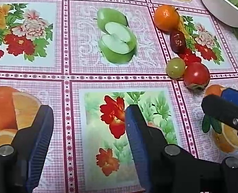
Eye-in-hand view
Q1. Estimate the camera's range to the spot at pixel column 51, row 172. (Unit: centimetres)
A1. About 16.5 centimetres

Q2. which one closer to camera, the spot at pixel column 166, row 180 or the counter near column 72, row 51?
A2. The spot at pixel column 166, row 180

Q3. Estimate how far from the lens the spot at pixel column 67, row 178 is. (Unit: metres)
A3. About 0.167 metres

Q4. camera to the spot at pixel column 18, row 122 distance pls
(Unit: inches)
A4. About 6.9 inches

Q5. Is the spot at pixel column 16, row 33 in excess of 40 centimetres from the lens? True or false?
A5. False

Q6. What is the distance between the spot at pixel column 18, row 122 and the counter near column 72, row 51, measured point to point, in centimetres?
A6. About 9.7 centimetres

